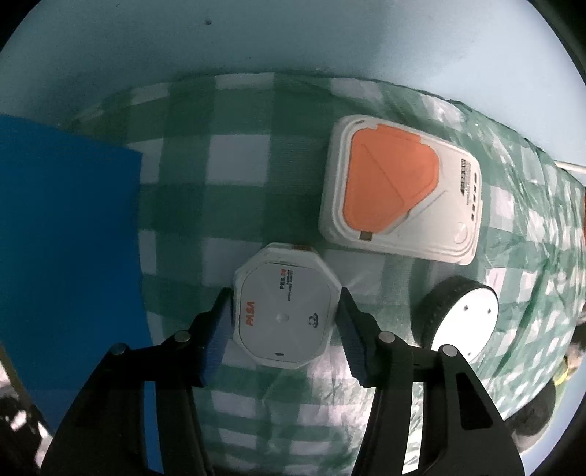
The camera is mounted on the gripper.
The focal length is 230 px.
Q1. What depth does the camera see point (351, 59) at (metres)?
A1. 0.092 metres.

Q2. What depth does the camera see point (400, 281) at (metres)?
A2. 0.118 metres.

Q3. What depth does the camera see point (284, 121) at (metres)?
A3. 0.115 metres.

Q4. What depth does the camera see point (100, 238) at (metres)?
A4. 0.096 metres.

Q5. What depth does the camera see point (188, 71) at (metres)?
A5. 0.105 metres.

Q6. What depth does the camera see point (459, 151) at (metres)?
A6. 0.086 metres.

